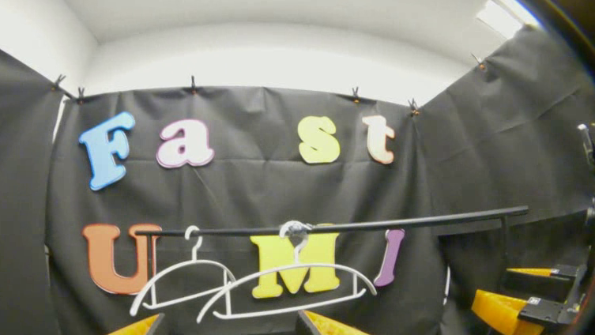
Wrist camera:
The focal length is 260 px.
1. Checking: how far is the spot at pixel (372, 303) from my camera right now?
About 86.9cm.
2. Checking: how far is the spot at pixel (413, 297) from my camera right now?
About 85.3cm.
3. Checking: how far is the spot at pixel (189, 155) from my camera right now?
About 84.0cm.
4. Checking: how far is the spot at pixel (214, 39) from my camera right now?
About 172.3cm.
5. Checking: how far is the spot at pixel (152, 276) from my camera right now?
About 64.7cm.
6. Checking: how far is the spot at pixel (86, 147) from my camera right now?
About 71.4cm.
